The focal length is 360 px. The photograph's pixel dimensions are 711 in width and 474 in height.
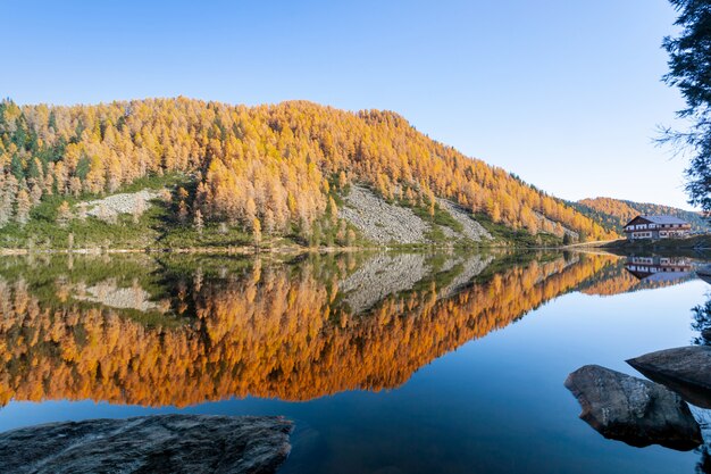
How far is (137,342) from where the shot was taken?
54.8ft

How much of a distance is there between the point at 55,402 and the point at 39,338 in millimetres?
8166

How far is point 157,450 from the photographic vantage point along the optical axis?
289 inches

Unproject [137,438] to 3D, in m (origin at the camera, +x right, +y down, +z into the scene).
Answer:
(-4.70, 4.34, 7.84)

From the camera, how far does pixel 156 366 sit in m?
13.8

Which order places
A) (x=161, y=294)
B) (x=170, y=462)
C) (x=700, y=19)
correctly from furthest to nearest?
1. (x=161, y=294)
2. (x=700, y=19)
3. (x=170, y=462)

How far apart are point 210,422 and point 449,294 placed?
2377 centimetres

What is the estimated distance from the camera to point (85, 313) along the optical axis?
22.4 meters

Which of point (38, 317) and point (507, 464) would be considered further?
point (38, 317)

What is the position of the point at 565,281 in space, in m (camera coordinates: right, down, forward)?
(23.10, 4.88, 40.03)

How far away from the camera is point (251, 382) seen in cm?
1262

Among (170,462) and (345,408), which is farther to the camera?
(345,408)

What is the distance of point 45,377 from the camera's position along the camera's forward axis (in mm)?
13062

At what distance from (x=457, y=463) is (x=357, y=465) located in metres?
2.12

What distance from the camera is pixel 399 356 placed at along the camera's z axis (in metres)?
15.1

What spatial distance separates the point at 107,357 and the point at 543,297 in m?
29.6

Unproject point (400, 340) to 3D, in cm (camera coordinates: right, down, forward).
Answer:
(214, 492, 1730)

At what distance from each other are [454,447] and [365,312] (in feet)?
49.8

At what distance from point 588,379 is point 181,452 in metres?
11.2

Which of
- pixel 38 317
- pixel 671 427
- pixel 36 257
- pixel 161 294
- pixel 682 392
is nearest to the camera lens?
pixel 671 427

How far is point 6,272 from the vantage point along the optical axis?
45.4m

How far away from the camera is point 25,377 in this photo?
1298cm

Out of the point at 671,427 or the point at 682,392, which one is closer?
the point at 671,427
